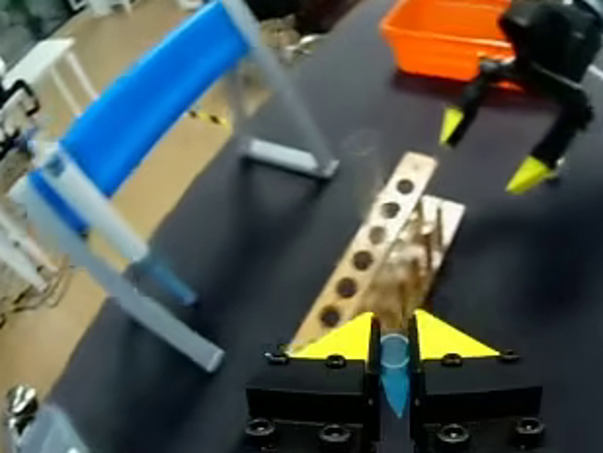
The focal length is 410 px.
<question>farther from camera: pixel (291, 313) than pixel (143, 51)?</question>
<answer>No</answer>
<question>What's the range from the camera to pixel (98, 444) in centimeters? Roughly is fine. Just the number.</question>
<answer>43</answer>
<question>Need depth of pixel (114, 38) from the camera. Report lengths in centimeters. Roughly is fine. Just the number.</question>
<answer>336</answer>
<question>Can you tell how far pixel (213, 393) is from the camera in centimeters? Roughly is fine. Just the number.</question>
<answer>43</answer>
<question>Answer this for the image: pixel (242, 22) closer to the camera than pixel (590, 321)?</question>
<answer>No</answer>
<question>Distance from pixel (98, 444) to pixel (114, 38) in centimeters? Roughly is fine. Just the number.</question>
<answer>386</answer>
